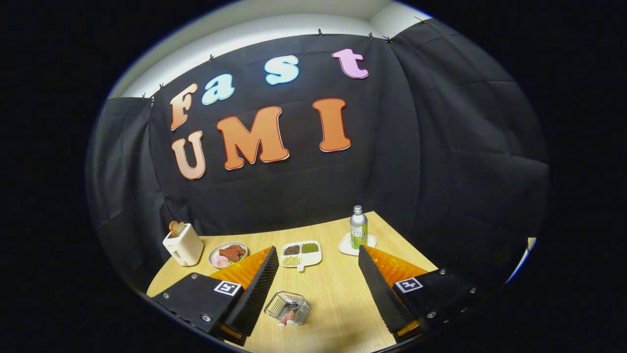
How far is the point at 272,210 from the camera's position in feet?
2.701

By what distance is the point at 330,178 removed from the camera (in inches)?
31.55

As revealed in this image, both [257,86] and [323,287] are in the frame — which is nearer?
[323,287]

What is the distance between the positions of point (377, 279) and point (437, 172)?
83.5 cm

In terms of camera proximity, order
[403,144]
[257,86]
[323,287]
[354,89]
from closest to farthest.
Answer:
[323,287] < [257,86] < [354,89] < [403,144]

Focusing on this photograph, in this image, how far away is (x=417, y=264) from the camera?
355 millimetres

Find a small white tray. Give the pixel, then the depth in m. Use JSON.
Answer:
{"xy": [349, 245], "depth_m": 0.539}

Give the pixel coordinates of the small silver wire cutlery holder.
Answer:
(288, 308)

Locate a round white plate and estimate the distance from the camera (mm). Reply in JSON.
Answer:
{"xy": [227, 254], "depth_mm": 530}

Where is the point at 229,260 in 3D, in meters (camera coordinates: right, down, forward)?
(-0.359, 0.362, 0.509)

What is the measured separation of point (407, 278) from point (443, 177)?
0.812 metres

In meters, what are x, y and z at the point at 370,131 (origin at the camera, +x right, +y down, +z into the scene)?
(0.266, -0.299, 0.745)

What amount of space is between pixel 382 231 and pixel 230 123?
0.893 metres

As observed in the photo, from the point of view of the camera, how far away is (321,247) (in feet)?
1.856

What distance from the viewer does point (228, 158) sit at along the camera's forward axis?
28.23 inches

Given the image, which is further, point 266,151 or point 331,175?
point 331,175

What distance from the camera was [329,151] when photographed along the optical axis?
2.495 feet

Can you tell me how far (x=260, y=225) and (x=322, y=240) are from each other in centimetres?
41.5

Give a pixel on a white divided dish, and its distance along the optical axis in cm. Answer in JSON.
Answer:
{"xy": [300, 254], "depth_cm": 52.3}

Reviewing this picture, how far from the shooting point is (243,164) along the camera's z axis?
2.412ft

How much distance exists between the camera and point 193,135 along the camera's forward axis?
65.3 cm

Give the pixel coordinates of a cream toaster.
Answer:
[183,243]
